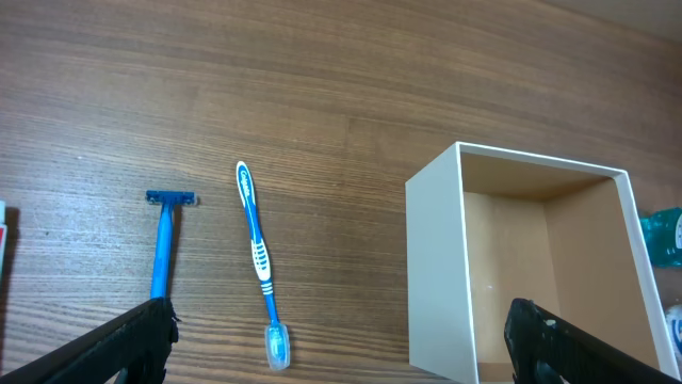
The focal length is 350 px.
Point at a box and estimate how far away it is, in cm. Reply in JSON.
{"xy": [524, 230], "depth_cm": 40.0}
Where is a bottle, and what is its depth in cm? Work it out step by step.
Pixel: (662, 225)
Edge pixels: (661, 211), (661, 266)
Apparent span = 266 − 211 = 55 px
Actual span ≈ 6.7 cm
Distance = focal length × actual span ÷ apparent span = 350 × 6.7 ÷ 55 = 42.6 cm
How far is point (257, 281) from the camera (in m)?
0.312
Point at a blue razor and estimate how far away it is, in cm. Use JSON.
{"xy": [166, 197], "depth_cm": 30.3}
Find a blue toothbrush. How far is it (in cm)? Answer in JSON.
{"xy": [275, 330], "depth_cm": 28.8}
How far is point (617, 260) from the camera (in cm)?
32.3
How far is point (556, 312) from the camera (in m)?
0.379
